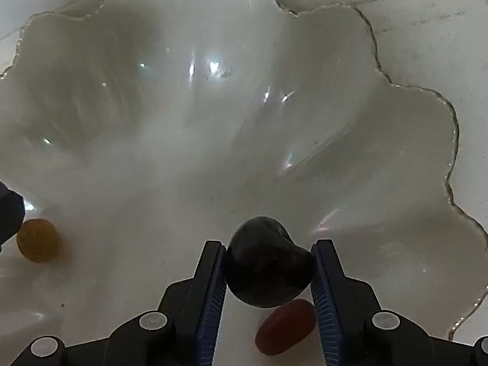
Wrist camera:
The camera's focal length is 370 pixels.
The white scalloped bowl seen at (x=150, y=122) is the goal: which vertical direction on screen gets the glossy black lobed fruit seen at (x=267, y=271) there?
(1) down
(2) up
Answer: 2
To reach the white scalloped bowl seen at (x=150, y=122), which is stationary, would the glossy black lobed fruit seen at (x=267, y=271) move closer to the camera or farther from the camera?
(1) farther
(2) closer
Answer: 1
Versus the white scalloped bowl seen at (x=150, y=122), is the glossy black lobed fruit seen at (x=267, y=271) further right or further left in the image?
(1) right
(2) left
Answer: 1
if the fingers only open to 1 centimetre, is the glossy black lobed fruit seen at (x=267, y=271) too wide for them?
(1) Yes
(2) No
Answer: 1
